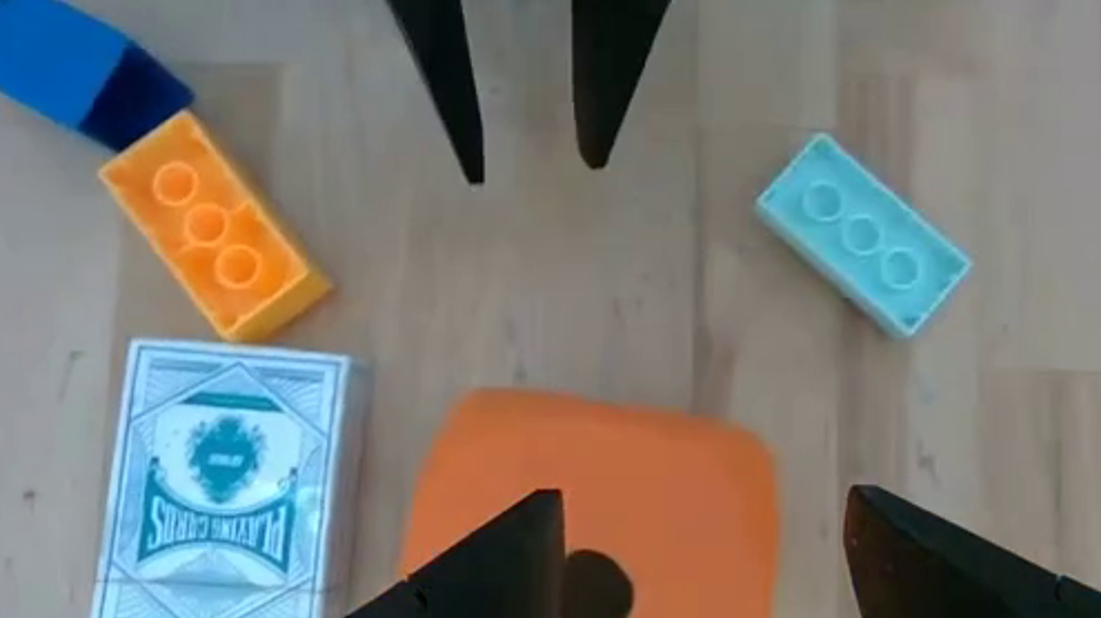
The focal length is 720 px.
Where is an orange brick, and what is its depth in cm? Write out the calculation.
Location: (216, 223)
Endpoints: (142, 138), (284, 323)
Apparent span = √((284 - 142)² + (323 - 138)²) = 233 px
Physical span ≈ 6.7 cm
Distance from the camera = focal length · physical span / apparent span = 720 · 6.7 / 233 = 20.7 cm
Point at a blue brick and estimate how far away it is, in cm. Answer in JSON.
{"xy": [61, 67], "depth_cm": 20.4}
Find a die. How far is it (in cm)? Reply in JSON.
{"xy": [594, 567], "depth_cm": 14.7}
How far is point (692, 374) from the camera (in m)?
0.23
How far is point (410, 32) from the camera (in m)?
0.14
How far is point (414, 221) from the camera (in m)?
0.23
